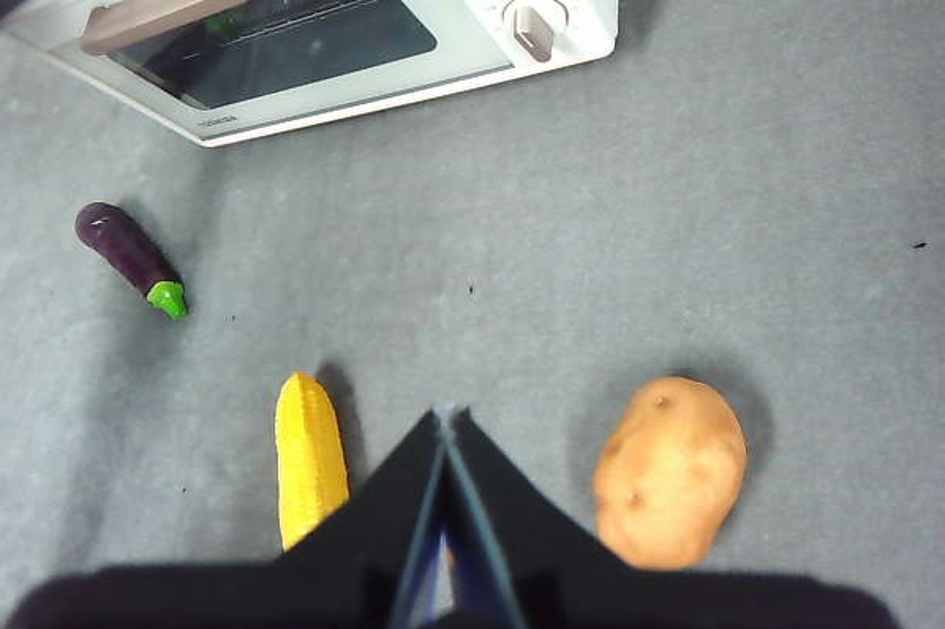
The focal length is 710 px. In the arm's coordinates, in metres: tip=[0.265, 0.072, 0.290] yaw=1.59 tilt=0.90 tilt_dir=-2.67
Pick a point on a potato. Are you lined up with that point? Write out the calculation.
Potato: pixel (669, 473)
Going straight down, the gripper lands at: (697, 529)
Error right in the picture ≈ -0.007 m
Error up in the picture ≈ 0.024 m
Picture right, in the arm's axes = (cos(yaw), sin(yaw)) = (cos(1.59), sin(1.59)) = (-0.019, 1.000)
Picture up, in the arm's axes = (-sin(yaw), cos(yaw)) = (-1.000, -0.019)
Move = error right × picture right + error up × picture up = -0.007 × (-0.019, 1.000) + 0.024 × (-1.000, -0.019) = (-0.024, -0.007) m
New position = tip + move = (0.265, 0.072) + (-0.024, -0.007) = (0.241, 0.065) m
Length of the move = √((-0.024)² + (-0.007)²) = 0.025 m
Lined up (within 0.02 m)? 0.025 ≥ 0.02, so no
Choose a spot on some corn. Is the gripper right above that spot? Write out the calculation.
Corn: pixel (310, 455)
Going straight down, the gripper lands at: (697, 529)
Error right in the picture ≈ -0.233 m
Error up in the picture ≈ 0.052 m
Picture right, in the arm's axes = (cos(yaw), sin(yaw)) = (cos(1.59), sin(1.59)) = (-0.019, 1.000)
Picture up, in the arm's axes = (-sin(yaw), cos(yaw)) = (-1.000, -0.019)
Move = error right × picture right + error up × picture up = -0.233 × (-0.019, 1.000) + 0.052 × (-1.000, -0.019) = (-0.048, -0.234) m
New position = tip + move = (0.265, 0.072) + (-0.048, -0.234) = (0.217, -0.162) m
Length of the move = √((-0.048)² + (-0.234)²) = 0.239 m
Lined up (within 0.02 m)? 0.239 ≥ 0.02, so no
